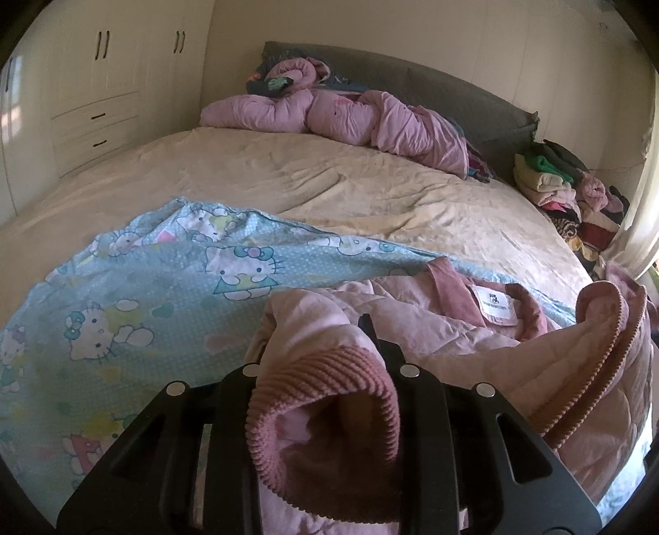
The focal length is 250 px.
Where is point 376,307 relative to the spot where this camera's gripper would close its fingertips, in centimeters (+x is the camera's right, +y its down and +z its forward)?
(4.2, 0.5, 8.9)

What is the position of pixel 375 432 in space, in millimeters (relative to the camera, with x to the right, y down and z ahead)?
(13, 49, 61)

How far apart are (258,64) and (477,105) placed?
179.1cm

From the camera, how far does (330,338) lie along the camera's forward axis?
3.09 inches

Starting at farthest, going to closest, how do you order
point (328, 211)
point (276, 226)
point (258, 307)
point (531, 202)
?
point (531, 202), point (328, 211), point (276, 226), point (258, 307)

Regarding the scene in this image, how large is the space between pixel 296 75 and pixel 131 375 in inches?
56.28

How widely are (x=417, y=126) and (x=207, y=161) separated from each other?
88.3 centimetres

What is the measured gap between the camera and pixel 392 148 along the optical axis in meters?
1.055

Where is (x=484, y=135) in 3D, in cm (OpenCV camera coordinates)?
(109.5, -89.3, 138.3)

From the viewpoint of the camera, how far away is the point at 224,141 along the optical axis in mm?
865

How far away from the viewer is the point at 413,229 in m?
0.509

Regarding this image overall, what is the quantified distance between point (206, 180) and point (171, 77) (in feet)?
6.380

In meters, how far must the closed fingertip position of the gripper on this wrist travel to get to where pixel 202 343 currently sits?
0.169

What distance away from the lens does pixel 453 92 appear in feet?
4.391

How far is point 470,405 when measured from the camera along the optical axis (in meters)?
0.062

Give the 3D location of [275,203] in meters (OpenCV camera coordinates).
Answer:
(-0.111, -0.121, 0.508)

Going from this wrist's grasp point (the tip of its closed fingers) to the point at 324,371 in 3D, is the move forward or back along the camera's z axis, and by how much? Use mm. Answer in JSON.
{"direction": "back", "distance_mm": 68}

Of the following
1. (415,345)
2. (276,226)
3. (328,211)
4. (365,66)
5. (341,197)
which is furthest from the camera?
(365,66)

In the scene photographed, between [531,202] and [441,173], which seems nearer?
[441,173]

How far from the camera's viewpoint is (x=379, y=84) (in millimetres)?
1423

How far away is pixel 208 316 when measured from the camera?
0.255 m

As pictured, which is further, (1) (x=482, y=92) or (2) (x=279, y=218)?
(1) (x=482, y=92)

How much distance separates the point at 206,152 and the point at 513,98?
7.183 feet

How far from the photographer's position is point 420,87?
1375mm

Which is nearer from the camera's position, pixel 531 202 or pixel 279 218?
pixel 279 218

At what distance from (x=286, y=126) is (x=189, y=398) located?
1236 mm

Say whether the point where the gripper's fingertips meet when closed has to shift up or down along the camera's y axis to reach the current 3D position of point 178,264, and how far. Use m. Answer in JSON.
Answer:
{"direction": "up", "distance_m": 0.032}
